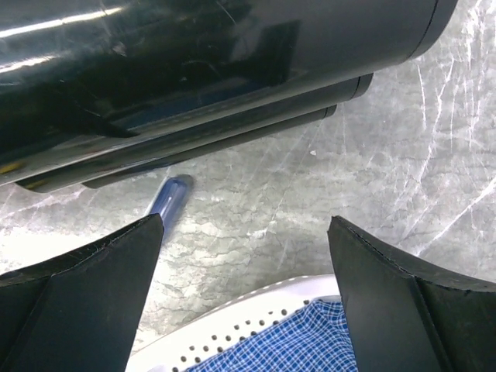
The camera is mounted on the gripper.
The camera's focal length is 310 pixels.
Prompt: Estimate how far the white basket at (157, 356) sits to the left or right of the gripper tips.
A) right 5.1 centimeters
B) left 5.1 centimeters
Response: B) left 5.1 centimeters

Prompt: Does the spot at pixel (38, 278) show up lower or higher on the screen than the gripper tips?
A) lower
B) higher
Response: A) lower

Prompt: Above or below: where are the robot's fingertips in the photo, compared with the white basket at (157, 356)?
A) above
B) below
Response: A) above

